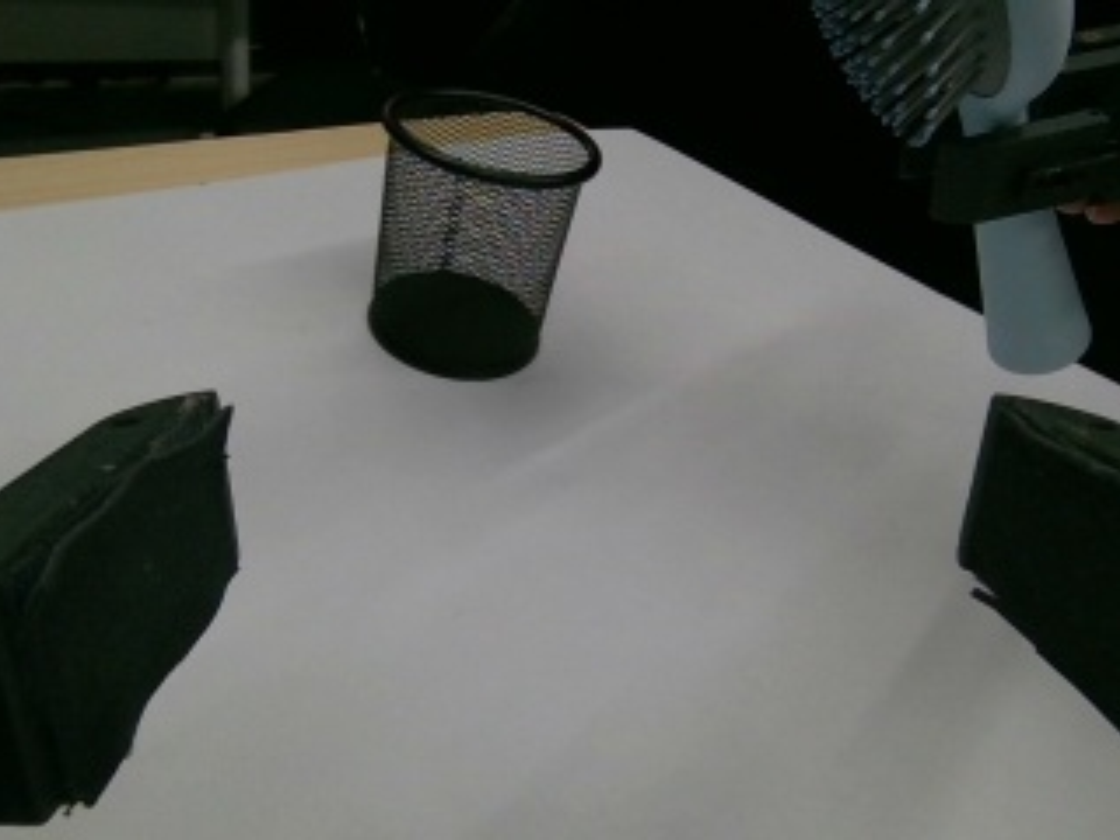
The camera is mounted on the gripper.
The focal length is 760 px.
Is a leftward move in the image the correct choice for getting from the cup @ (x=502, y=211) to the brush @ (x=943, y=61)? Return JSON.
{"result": "no"}

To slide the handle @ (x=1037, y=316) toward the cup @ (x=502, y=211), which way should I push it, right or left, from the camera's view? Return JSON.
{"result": "left"}

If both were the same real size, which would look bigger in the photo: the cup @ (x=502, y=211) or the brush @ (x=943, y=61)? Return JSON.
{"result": "the brush"}

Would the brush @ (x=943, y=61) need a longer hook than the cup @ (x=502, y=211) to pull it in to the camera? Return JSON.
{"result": "no"}

